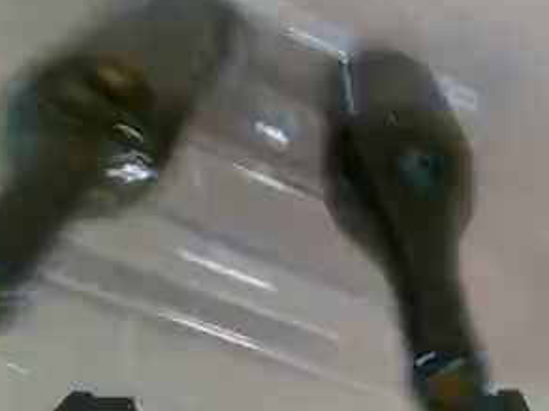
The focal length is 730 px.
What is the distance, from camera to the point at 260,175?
564 mm

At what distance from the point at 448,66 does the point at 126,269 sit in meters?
0.300

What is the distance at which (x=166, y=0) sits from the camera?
0.437 meters

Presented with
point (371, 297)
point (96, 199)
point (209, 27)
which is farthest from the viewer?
point (371, 297)

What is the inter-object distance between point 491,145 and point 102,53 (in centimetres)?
34.2

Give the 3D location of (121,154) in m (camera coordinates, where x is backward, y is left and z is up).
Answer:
(-0.290, 0.059, 0.020)

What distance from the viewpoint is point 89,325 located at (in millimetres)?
626

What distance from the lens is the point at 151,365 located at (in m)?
0.642

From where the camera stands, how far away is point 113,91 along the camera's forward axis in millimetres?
292

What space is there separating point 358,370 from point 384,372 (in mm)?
23

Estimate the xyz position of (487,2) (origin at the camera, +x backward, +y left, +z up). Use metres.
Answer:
(-0.503, -0.152, 0.145)

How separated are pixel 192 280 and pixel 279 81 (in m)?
0.182

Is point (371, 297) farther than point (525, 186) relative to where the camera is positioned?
Yes

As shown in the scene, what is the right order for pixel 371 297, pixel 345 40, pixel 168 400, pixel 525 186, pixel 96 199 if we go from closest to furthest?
pixel 96 199, pixel 345 40, pixel 525 186, pixel 371 297, pixel 168 400

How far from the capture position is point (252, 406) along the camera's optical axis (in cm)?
65.8

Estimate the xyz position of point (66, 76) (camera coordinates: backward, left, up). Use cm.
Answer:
(-29.0, 8.0, 5.1)

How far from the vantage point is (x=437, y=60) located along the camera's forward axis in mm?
522

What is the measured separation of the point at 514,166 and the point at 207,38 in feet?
0.888

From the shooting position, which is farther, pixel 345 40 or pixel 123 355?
pixel 123 355

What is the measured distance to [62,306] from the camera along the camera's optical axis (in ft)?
2.034

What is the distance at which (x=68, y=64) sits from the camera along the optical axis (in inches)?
11.55

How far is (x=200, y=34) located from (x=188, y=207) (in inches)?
7.84
